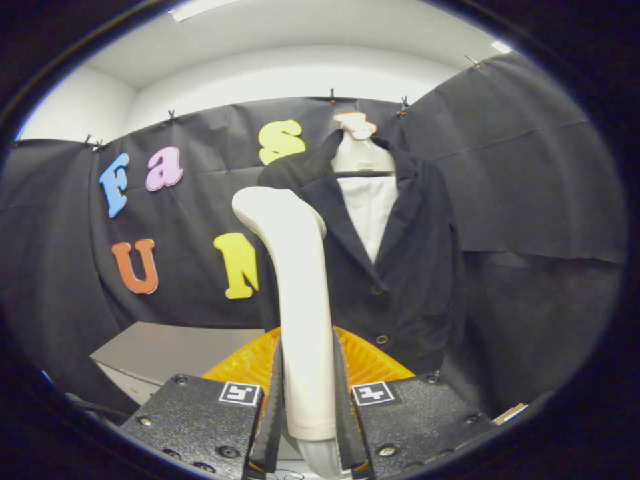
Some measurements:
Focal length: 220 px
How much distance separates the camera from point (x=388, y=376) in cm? 7.7 cm
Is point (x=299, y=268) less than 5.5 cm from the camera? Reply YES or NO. NO
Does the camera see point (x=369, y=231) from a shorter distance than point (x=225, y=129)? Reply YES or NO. YES
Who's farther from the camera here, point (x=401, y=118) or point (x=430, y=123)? point (x=401, y=118)
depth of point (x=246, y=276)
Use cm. 80.4 cm
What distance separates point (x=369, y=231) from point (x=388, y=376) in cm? 31.9 cm
